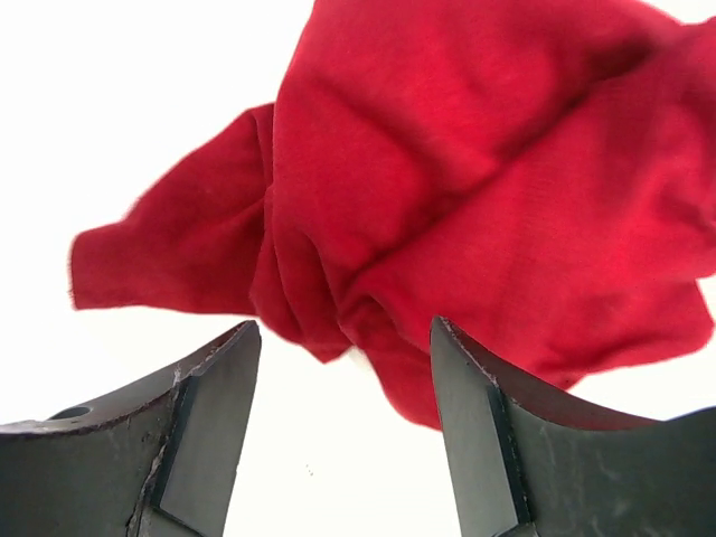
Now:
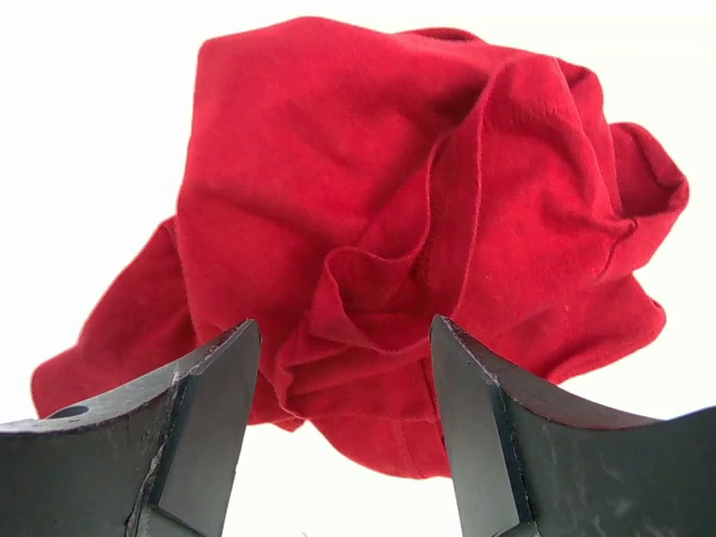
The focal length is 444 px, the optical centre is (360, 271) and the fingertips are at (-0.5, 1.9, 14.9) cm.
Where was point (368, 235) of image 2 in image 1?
[496, 176]
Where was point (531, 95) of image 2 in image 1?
[709, 67]
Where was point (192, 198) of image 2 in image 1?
[302, 84]
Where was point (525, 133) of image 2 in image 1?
[688, 106]
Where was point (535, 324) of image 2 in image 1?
[603, 306]
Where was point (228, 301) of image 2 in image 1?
[318, 209]
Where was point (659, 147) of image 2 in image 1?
out of view
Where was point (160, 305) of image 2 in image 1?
[226, 199]
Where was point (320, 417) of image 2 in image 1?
[376, 353]
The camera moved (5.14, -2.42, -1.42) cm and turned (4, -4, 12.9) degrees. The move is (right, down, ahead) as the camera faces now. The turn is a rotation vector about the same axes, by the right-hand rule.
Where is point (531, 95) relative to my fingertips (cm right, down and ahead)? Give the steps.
Match in image 1: (709, 67)
Lens distortion: small
With the camera's turn undone = (709, 67) rotated by (-4, 4, -12.9) degrees = (694, 17)
Disparity in x = 694 - 531 = 163 px
Pixels from centre = 694 - 360 = 334 px
Depth = (focal length * move right - pixels from centre * move ahead) / disparity = (444 * 5.14 - 334 * (-1.42)) / 163 = (2282.16 - (-474.28)) / 163 = 2756.44 / 163 = 16.9 cm
Right of the camera = (x - centre x) * depth / focal length = (531 - 360) * 16.9 / 444 = 6.5 cm
Down from the camera = (y - centre y) * depth / focal length = (95 - 271) * 16.9 / 444 = -6.7 cm
From the fingertips = (right, down, depth) - fingertips = (6.5, -6.7, 16.9) - (-0.5, 1.9, 14.9) = (7.0, -8.6, 2.0) cm
Between the fingers? no
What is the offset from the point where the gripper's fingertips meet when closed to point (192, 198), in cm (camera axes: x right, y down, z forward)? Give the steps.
Match in image 1: (302, 84)
Lens distortion: small
With the camera's turn undone = (302, 84) rotated by (-4, 4, -12.9) degrees = (299, 134)
Disparity in x = 299 - 192 = 107 px
Pixels from centre = 299 - 360 = -61 px
Depth = (focal length * move right - pixels from centre * move ahead) / disparity = (444 * 5.14 - (-61) * (-1.42)) / 107 = (2282.16 - 86.62) / 107 = 2195.54 / 107 = 20.5 cm
Right of the camera = (x - centre x) * depth / focal length = (192 - 360) * 20.5 / 444 = -7.8 cm
Down from the camera = (y - centre y) * depth / focal length = (198 - 271) * 20.5 / 444 = -3.4 cm
From the fingertips = (right, down, depth) - fingertips = (-7.8, -3.4, 20.5) - (-0.5, 1.9, 14.9) = (-7.3, -5.3, 5.6) cm
Between the fingers? no
